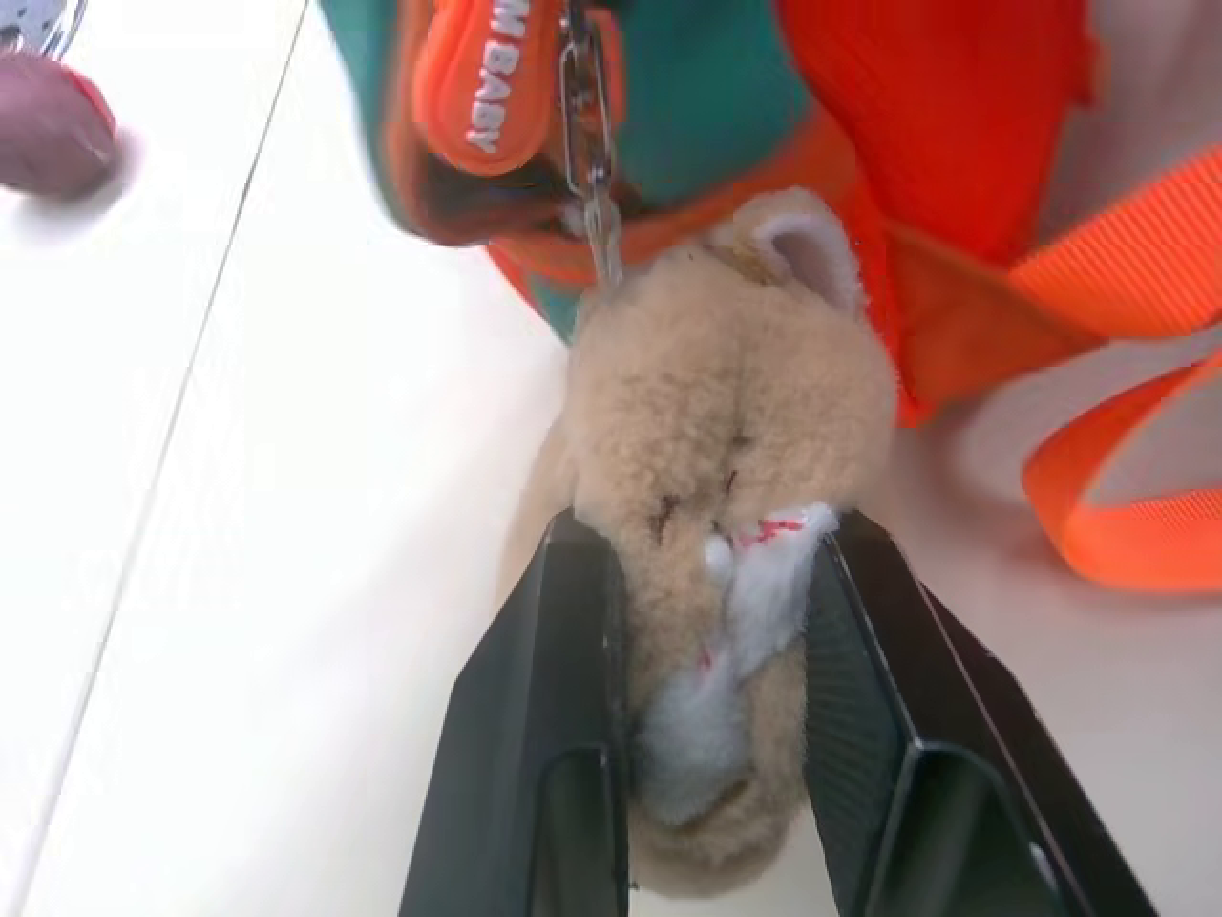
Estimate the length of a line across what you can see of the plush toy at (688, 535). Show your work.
Physical size ≈ 6.9 cm
Edge pixels: (636, 750), (773, 194)
Size in pixels = √((773 − 636)² + (750 − 194)²) = 573 px
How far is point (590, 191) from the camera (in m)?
0.097
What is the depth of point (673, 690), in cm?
7.6
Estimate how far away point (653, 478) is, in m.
0.080
